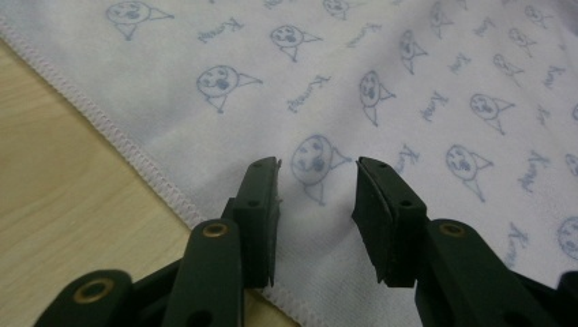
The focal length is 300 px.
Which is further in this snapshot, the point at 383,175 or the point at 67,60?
the point at 67,60

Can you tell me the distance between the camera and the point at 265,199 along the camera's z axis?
75 mm

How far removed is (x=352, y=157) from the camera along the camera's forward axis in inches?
4.97

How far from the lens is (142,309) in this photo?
59 millimetres

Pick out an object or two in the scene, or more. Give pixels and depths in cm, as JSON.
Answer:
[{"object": "white towel", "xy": [409, 82], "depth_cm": 17.6}]

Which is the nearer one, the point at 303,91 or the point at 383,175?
the point at 383,175

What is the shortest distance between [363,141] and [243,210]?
0.270ft

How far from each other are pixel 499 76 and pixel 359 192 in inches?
7.17

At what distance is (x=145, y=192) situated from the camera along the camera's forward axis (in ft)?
0.349

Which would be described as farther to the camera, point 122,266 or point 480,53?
point 480,53

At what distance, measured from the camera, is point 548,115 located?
203 millimetres

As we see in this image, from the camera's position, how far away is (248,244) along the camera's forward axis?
72mm

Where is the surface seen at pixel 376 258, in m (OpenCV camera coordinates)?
(0.024, 0.026, 0.080)

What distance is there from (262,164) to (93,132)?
7.2 centimetres

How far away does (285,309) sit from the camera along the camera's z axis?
0.088m

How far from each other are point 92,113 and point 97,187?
0.107ft

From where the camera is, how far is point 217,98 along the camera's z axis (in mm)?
117

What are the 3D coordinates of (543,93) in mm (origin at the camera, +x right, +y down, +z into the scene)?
(185, -51, 214)
